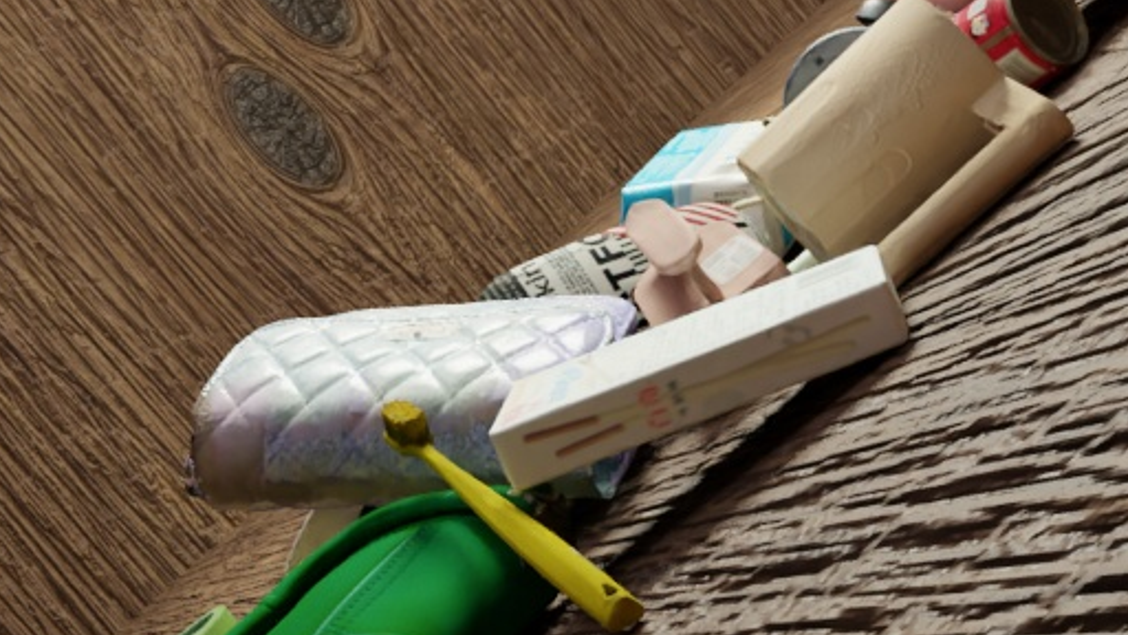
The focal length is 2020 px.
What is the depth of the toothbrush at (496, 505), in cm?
72.9
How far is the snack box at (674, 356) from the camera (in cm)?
76.7
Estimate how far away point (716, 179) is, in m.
1.13
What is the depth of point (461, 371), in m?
0.89
